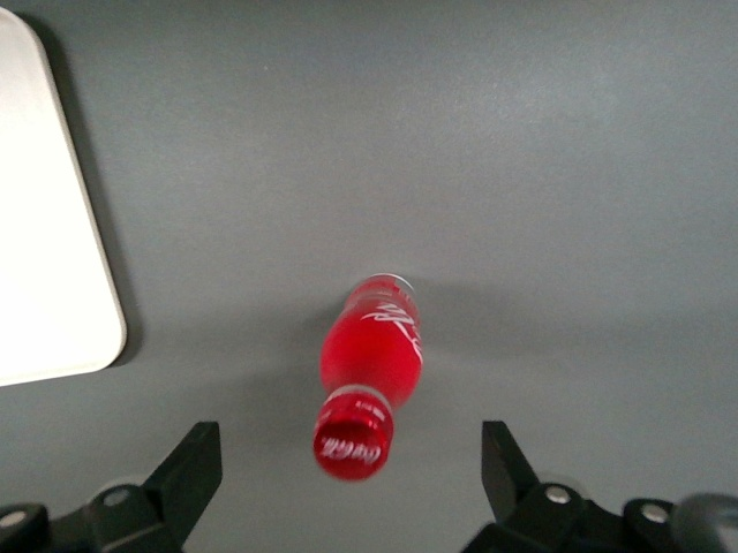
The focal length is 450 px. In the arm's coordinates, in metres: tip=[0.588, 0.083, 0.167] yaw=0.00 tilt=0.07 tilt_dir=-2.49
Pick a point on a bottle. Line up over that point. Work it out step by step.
Bottle: pixel (371, 347)
Going straight down, the gripper lands at: (346, 429)
Gap right in the image ≈ 0.006 m
Gap up in the image ≈ 0.014 m
Image right, in the arm's axes = (cos(yaw), sin(yaw)) = (cos(0.00), sin(0.00)) = (1.000, 0.000)
Image up, in the arm's axes = (-sin(yaw), cos(yaw)) = (0.000, 1.000)
Move = gap right * image right + gap up * image up = 0.006 * (1.000, 0.000) + 0.014 * (0.000, 1.000) = (0.006, 0.014) m
Goal = tip + move = (0.588, 0.083) + (0.006, 0.014) = (0.594, 0.097) m
Distance to move = sqrt(0.006^2 + 0.014^2) = 0.015 m
Already lined up (within 0.02 m)? 0.015 < 0.02, so yes
